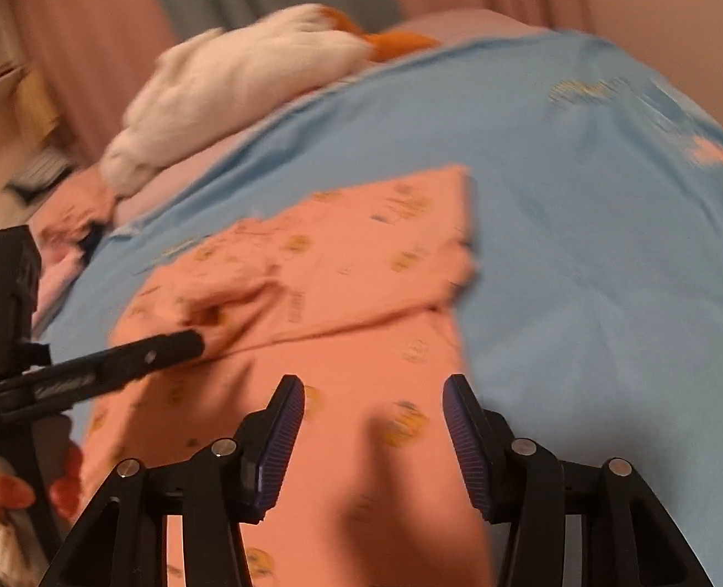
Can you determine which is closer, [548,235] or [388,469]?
[388,469]

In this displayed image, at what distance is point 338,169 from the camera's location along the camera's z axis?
37.3cm

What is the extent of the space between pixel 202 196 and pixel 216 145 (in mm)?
109

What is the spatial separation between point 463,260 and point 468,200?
0.084 meters

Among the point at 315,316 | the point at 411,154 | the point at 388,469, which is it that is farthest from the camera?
the point at 411,154

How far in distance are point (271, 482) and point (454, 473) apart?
3.29 inches

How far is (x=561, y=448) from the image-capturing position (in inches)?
4.53

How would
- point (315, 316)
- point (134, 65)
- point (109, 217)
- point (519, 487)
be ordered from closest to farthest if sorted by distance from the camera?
point (519, 487) → point (315, 316) → point (109, 217) → point (134, 65)

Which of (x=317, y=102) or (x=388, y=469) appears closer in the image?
(x=388, y=469)

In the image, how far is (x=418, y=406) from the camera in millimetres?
151

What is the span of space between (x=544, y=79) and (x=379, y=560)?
46.1 cm

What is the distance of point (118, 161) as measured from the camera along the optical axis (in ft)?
1.719

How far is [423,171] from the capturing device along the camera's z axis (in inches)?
12.23

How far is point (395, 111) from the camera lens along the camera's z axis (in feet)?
1.233

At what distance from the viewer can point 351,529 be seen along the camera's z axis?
0.121 metres

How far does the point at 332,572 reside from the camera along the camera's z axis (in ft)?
0.355

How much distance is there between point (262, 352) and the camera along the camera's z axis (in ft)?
0.724

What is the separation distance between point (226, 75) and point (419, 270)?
46.1cm

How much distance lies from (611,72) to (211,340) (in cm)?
51.5

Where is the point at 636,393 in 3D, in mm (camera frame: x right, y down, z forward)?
(125, 46, 113)

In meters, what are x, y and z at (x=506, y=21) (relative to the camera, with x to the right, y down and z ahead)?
(0.345, -0.668, 0.573)

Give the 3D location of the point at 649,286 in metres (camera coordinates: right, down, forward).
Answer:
(0.163, -0.004, 0.141)
